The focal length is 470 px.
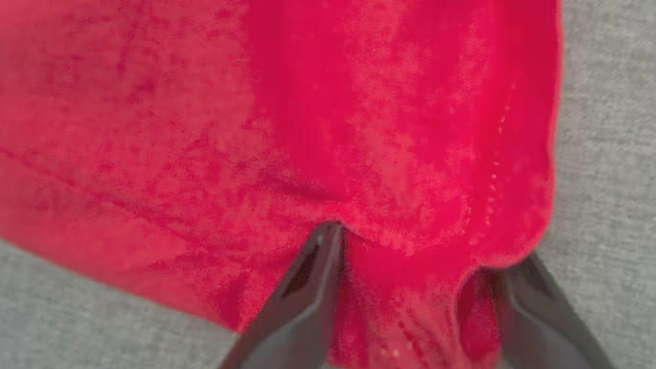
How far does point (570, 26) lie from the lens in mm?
96

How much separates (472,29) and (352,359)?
74mm

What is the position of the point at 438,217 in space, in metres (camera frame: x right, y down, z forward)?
(0.022, 0.007, 0.093)

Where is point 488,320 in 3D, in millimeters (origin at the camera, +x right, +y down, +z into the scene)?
(31, 27, 86)

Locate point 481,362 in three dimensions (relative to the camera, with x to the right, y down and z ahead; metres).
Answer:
(0.029, 0.034, 0.085)

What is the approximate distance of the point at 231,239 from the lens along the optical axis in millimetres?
102

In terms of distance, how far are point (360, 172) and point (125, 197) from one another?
53 mm

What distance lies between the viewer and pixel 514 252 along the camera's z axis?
0.269 feet

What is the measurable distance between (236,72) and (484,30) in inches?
2.20

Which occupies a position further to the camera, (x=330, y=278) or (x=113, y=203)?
(x=113, y=203)

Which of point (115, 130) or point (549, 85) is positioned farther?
point (115, 130)

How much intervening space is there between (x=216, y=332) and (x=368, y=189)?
0.144 ft

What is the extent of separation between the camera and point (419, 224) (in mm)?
93

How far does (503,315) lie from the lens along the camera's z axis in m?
0.080

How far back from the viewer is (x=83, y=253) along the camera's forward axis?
11.0 centimetres

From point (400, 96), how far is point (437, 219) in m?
0.028

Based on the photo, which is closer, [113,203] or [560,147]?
[560,147]

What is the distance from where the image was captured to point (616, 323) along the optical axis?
80 millimetres

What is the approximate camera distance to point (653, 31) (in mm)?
91

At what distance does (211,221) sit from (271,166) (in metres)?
0.017

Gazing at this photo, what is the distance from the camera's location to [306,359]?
0.078 m
